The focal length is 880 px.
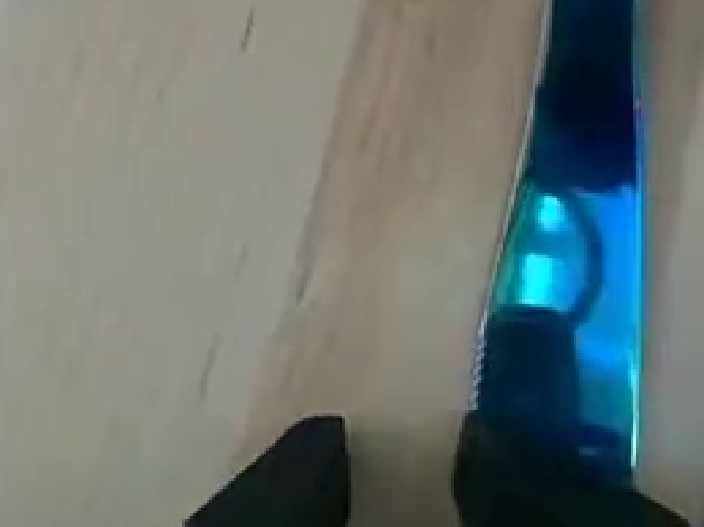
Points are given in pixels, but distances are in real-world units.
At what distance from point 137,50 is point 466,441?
0.210ft

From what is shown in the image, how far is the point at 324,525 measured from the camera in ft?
0.242

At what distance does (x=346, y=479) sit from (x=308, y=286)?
25 mm

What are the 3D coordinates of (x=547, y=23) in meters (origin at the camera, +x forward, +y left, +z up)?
(0.113, -0.025, 0.030)

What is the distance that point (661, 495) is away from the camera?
10.5 cm

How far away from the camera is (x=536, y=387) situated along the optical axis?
105mm

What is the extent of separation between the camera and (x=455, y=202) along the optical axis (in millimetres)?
111

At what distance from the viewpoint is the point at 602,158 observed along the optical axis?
0.358 ft

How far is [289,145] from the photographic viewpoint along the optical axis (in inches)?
4.40

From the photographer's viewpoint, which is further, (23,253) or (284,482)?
(23,253)

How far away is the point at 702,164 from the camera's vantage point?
0.369 ft

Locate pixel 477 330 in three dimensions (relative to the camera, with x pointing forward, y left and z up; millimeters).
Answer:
(108, -15, -8)

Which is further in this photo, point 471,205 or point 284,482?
point 471,205

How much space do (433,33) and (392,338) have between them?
40 millimetres

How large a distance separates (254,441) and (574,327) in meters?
0.041

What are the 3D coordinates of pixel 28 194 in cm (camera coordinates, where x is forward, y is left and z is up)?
(11.0, 4.1, 0.9)

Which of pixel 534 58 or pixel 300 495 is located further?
pixel 534 58

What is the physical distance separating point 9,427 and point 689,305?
84mm

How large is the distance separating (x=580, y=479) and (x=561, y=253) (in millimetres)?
31

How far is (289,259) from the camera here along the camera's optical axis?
0.109m

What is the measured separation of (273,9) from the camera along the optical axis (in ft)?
0.377
